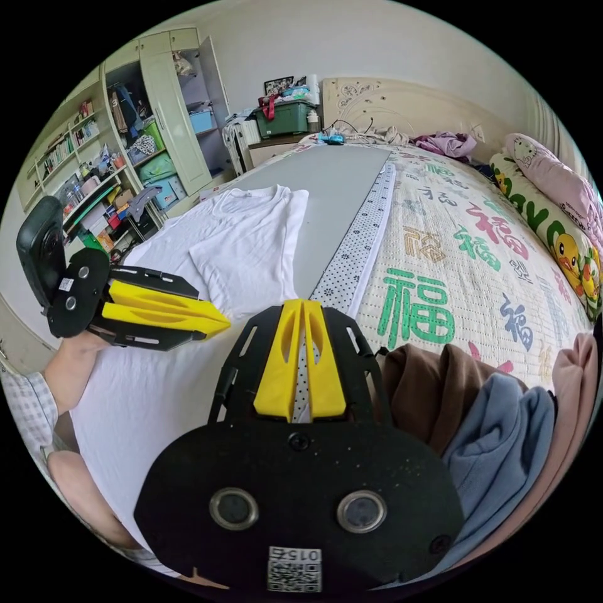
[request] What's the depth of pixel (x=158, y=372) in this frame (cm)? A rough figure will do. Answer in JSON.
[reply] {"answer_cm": 17}
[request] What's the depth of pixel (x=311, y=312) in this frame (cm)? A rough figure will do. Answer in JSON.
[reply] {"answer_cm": 11}
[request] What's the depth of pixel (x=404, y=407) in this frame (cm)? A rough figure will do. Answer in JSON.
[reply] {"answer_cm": 10}
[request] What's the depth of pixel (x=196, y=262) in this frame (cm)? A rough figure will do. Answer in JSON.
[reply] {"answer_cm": 28}
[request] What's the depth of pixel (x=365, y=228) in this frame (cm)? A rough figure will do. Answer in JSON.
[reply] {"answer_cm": 27}
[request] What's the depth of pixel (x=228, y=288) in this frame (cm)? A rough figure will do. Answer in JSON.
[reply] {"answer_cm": 23}
